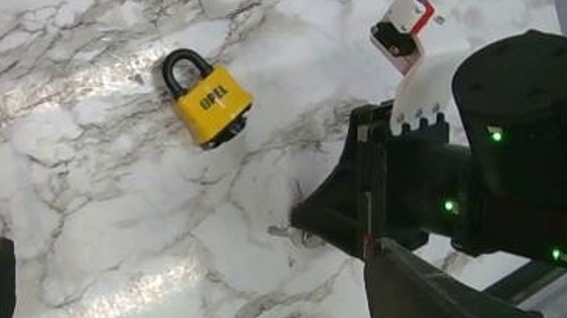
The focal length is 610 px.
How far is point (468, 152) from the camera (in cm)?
35.1
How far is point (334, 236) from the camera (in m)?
0.433
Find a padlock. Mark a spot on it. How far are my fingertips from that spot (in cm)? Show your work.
Where the fingertips would meet: at (190, 251), depth ≈ 14.9 cm
Padlock: at (215, 106), depth ≈ 41.9 cm
Ahead = object depth - fingertip depth = 41.9 - 14.9 = 27.0 cm
Right of the fingertips ≈ 0.5 cm
Down from the fingertips ≈ -6.6 cm
Distance = √(ahead² + right² + down²) = √(27.0² + 0.5² + (-6.6)²) = 27.8 cm
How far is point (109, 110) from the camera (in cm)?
41.1
